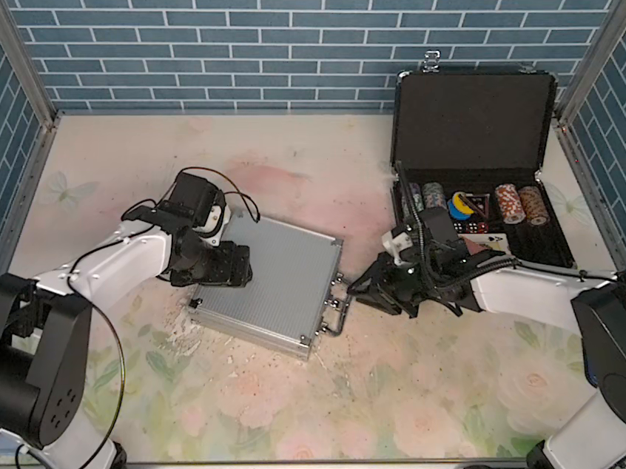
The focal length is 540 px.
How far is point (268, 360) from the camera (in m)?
0.882
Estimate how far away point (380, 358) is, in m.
0.885
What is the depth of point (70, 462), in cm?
56.9
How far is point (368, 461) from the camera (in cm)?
79.4
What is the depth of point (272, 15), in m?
1.076
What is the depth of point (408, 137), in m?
1.056
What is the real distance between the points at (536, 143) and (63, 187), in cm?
94.3
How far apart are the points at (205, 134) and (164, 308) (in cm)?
40.5
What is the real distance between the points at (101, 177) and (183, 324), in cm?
37.7
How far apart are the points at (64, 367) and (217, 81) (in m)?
0.829
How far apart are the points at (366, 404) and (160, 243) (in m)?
0.441
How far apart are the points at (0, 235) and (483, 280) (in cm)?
91.1
